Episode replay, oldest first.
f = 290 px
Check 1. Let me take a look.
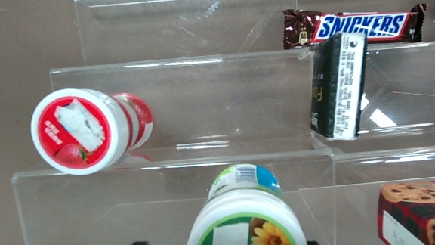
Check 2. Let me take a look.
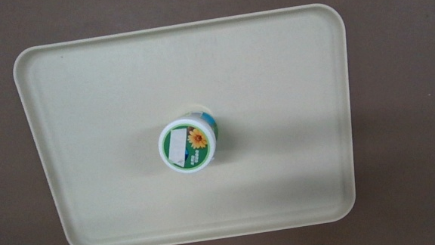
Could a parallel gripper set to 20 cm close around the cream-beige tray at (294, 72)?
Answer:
nope
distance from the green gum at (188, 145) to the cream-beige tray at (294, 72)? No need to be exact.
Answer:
about 16 cm
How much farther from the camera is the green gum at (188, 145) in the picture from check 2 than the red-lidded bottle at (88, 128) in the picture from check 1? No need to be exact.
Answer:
10 cm
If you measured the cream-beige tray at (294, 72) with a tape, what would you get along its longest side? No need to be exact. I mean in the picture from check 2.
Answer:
about 39 cm
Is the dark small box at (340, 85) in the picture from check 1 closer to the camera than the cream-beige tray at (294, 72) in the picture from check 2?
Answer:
yep
